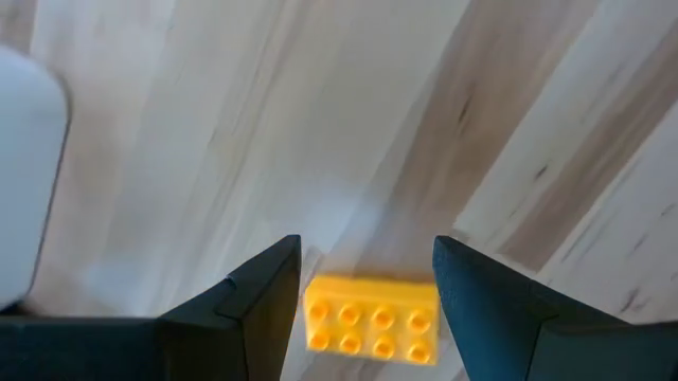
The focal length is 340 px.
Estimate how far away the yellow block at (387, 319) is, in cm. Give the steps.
Physical size ≈ 6.2 cm
Opposite edges: (305, 312), (438, 324)
Size in the image = √((438 − 305)² + (324 − 312)²) = 134 px
Depth = focal length × physical size / size in the image = 340 × 6.2 / 134 = 15.7 cm
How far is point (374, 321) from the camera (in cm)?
15.8
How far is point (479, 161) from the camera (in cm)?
15.4
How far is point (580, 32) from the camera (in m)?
0.134
